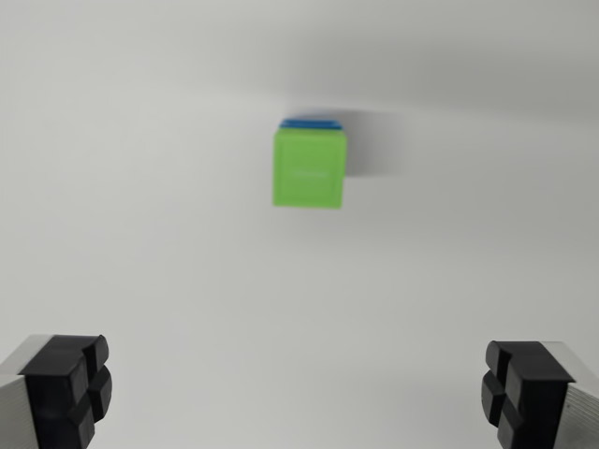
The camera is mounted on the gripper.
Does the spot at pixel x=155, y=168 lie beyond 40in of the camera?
Nope
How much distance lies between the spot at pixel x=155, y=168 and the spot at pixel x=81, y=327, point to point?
8in
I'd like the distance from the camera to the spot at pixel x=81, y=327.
20in
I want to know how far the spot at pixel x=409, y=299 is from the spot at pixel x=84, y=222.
13in
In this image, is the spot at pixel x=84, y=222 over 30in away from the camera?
Nope
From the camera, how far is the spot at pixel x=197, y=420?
22in
